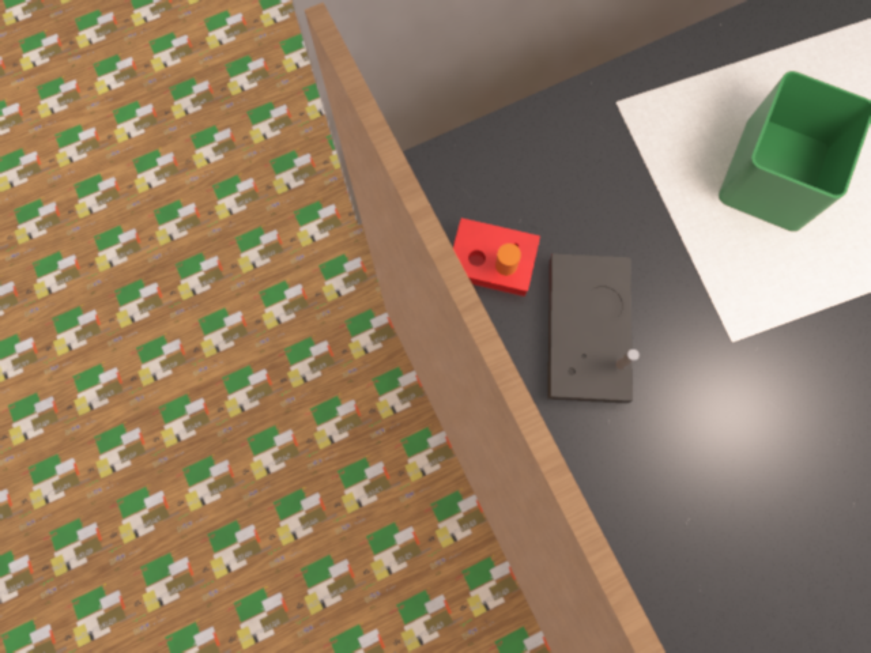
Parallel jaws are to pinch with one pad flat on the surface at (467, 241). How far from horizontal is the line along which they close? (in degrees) 90
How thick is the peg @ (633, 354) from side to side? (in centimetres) 1.3
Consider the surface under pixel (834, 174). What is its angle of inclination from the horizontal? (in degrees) 90
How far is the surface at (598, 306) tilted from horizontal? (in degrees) 0
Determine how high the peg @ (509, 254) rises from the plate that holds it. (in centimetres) 4.0
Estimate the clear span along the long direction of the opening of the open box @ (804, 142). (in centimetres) 14.3
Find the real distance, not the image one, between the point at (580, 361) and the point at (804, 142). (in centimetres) 46.2
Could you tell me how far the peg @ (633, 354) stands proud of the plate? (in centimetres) 5.7
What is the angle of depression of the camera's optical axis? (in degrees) 75
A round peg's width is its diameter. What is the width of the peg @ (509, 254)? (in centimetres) 2.9
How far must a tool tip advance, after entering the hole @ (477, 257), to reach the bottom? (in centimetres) 2.0
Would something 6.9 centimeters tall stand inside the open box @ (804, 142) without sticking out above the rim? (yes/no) Yes
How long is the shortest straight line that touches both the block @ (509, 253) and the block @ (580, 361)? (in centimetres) 2.1
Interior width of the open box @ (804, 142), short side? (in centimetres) 11.3
